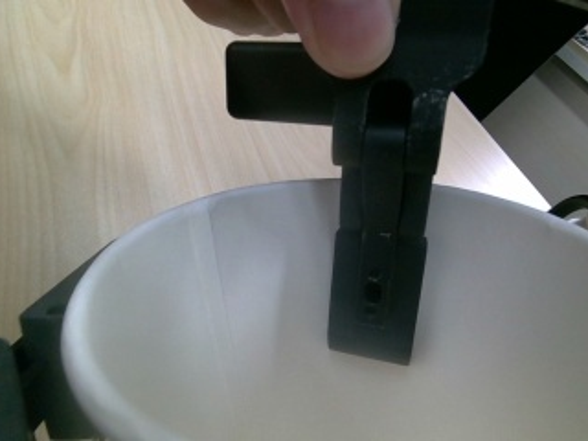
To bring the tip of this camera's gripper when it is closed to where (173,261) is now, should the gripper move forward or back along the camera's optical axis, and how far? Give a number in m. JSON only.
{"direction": "back", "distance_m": 0.025}

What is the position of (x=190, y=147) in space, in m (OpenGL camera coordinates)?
(-0.068, 0.048, -0.266)

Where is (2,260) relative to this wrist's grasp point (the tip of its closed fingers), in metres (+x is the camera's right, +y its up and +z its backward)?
(-0.133, -0.010, -0.057)

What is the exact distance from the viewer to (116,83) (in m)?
0.276

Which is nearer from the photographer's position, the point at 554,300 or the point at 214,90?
the point at 554,300

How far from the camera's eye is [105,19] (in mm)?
319

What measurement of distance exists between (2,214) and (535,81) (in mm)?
1845

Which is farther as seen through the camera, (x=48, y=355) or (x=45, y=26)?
(x=45, y=26)

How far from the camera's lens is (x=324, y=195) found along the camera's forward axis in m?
0.112

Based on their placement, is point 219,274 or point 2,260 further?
point 2,260

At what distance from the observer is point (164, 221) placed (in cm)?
8.8

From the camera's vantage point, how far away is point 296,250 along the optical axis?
0.360ft

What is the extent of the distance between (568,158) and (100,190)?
1705mm

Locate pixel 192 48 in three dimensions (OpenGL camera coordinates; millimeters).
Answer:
(-89, 150, -350)

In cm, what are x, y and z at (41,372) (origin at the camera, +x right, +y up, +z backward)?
(-3.9, -2.3, -6.2)

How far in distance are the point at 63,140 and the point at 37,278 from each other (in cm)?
9.0

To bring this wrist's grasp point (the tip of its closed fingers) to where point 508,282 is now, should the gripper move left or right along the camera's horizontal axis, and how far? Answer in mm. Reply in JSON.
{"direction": "right", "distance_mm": 37}

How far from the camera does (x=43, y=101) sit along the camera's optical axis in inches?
9.29

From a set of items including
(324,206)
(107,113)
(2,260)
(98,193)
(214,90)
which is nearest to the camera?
(324,206)

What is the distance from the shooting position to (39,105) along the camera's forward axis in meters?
0.233

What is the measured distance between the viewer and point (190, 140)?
0.271 metres

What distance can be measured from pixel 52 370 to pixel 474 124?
612 mm

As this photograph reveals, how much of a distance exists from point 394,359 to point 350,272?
0.075 feet

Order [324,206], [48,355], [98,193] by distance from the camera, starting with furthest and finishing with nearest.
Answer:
1. [98,193]
2. [324,206]
3. [48,355]

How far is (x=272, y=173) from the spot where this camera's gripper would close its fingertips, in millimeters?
182

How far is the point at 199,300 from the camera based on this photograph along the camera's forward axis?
0.299 feet
